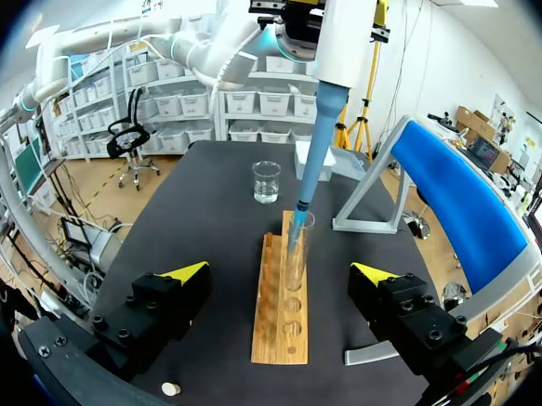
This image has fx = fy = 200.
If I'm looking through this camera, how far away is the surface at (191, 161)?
The surface at (191, 161) sits about 24.5 inches away.

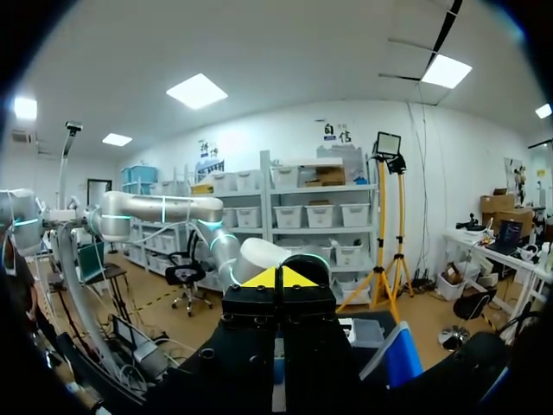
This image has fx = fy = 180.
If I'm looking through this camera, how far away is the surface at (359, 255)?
The surface at (359, 255) sits about 64.9 inches away.

